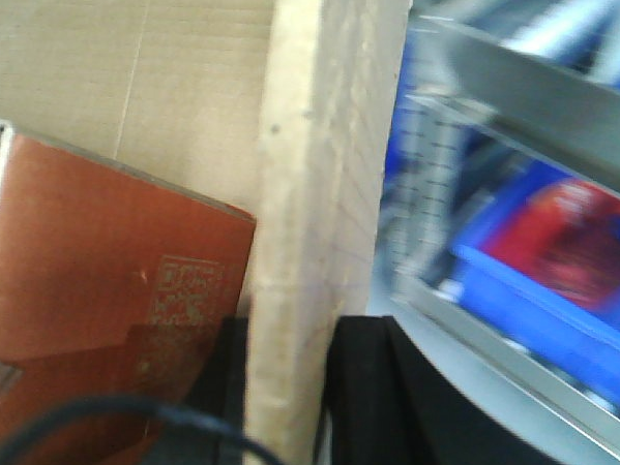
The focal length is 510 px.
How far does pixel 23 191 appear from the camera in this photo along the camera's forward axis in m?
0.116

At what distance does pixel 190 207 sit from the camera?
17.5 cm

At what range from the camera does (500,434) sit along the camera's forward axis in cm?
7.2

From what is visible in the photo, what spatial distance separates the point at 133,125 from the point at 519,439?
0.883 feet

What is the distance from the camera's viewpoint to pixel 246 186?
0.267m

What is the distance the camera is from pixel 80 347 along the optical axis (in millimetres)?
141

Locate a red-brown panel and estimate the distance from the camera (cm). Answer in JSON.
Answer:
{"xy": [100, 292], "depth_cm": 13.0}

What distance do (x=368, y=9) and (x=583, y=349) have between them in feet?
2.863

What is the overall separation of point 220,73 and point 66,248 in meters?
0.185

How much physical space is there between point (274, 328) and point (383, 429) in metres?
0.024

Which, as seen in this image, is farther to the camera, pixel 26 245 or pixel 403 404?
pixel 26 245

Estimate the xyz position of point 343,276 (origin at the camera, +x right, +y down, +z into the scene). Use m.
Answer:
(0.007, 0.010, 0.112)

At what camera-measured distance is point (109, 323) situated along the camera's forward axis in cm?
14.5

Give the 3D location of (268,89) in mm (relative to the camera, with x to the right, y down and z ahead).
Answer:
(-6, -21, 74)

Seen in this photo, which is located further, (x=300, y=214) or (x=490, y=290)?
(x=490, y=290)

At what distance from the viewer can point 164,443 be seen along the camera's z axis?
76mm

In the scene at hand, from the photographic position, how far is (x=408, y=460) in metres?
0.075
